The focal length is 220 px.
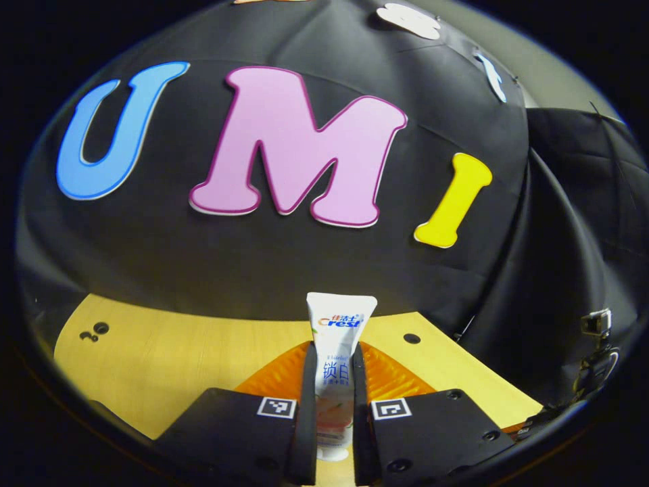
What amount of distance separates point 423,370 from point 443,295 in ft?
1.112

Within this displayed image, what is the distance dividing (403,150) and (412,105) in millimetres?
132

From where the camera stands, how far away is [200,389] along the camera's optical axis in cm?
26.2

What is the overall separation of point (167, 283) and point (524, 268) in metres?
1.174

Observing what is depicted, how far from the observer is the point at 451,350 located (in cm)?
51.7

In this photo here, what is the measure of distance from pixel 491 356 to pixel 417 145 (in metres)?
0.970

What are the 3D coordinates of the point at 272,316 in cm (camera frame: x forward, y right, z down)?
(52.9, -13.8, 21.4)

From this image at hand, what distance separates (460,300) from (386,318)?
34.0cm

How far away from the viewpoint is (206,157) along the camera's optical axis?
1.005ft

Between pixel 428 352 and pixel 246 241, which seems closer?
pixel 246 241

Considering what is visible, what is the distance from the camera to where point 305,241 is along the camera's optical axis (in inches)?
17.68

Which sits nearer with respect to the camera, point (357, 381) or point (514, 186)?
point (357, 381)

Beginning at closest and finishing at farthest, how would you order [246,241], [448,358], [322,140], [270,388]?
[270,388] → [322,140] → [246,241] → [448,358]

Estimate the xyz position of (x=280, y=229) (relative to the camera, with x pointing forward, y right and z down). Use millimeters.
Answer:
(419, -87, -31)

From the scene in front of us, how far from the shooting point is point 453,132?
42.0 cm

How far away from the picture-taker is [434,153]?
436 millimetres

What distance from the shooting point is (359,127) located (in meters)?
0.364

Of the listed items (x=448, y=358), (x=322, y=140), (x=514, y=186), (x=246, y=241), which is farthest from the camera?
(x=514, y=186)

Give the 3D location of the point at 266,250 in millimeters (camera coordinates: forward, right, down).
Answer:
(432, -118, 16)

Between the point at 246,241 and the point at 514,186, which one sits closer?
the point at 246,241

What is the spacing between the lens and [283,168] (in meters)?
0.361

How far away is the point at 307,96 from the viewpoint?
0.309 meters

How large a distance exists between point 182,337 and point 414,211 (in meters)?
0.659
